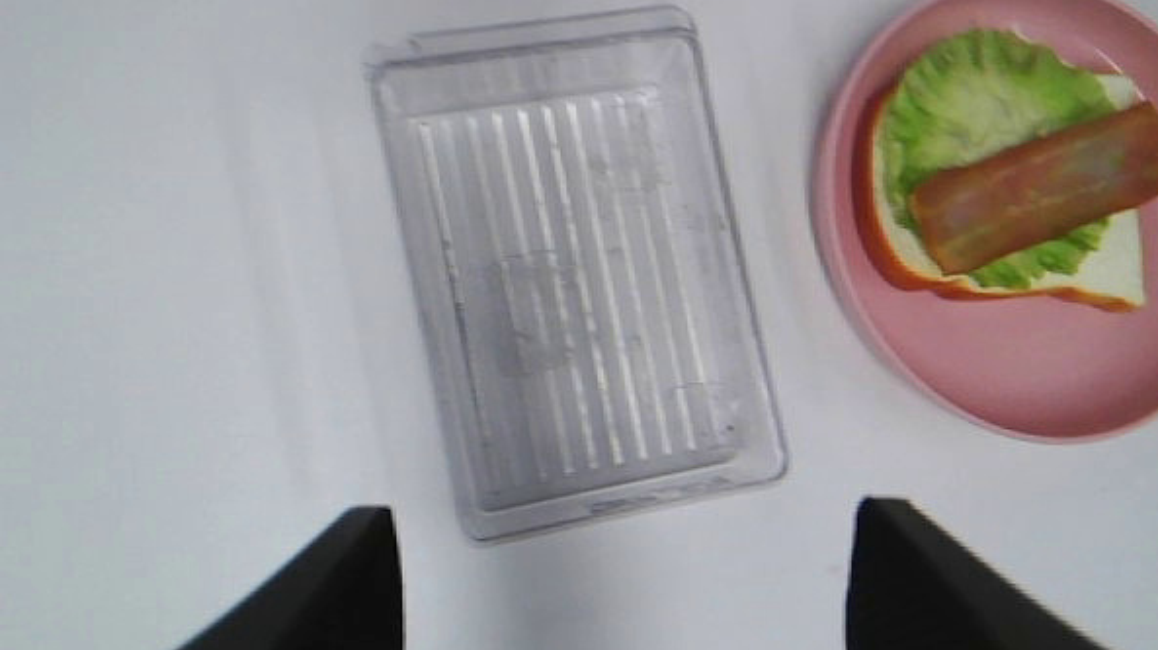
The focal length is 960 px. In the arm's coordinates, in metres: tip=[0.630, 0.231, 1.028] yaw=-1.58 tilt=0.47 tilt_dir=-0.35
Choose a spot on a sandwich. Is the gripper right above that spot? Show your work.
Sandwich: pixel (1008, 162)
Going straight down, the gripper lands at: (487, 442)
Gap right in the image: about 0.226 m
Gap up in the image: about 0.127 m
Image right, in the arm's axes = (cos(yaw), sin(yaw)) = (cos(-1.58), sin(-1.58)) = (-0.009, -1.000)
Image up, in the arm's axes = (-sin(yaw), cos(yaw)) = (1.000, -0.009)
Move = gap right * image right + gap up * image up = 0.226 * (-0.009, -1.000) + 0.127 * (1.000, -0.009) = (0.125, -0.227) m
Goal = tip + move = (0.630, 0.231) + (0.125, -0.227) = (0.755, 0.004) m
Length of the move = sqrt(0.125^2 + (-0.227)^2) = 0.259 m
Lined up (within 0.02 m)? 0.259 >= 0.02, so no
